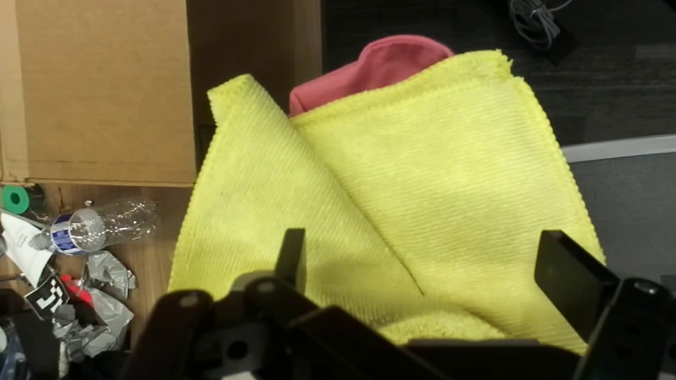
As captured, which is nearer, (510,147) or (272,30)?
(510,147)

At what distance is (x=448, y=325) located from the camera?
15.5 cm

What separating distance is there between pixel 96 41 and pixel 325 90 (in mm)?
233

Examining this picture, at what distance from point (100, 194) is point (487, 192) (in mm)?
661

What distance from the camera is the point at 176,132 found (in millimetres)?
334

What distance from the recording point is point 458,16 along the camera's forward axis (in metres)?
1.182

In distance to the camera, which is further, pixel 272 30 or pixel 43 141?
pixel 272 30

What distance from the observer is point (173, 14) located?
0.316 meters

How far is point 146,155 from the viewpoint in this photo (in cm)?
34.2

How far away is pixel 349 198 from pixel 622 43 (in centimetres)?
125.0

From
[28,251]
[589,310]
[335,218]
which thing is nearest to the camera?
[589,310]

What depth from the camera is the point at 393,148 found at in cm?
18.0

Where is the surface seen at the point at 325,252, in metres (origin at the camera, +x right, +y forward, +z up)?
(-0.005, 0.172, -0.025)

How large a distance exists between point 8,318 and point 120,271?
246 mm

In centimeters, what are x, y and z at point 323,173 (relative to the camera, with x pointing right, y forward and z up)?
(-0.6, 17.2, 0.7)

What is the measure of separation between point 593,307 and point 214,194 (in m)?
0.136

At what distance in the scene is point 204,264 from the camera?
0.582 feet

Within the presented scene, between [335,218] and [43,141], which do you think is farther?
[43,141]

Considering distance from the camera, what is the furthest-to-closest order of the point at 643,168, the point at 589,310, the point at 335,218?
the point at 643,168, the point at 335,218, the point at 589,310

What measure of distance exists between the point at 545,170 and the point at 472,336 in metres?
0.072

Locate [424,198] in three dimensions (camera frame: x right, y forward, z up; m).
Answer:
(0.035, 0.177, -0.004)

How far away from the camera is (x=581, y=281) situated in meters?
0.131

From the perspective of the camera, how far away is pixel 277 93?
0.510 m
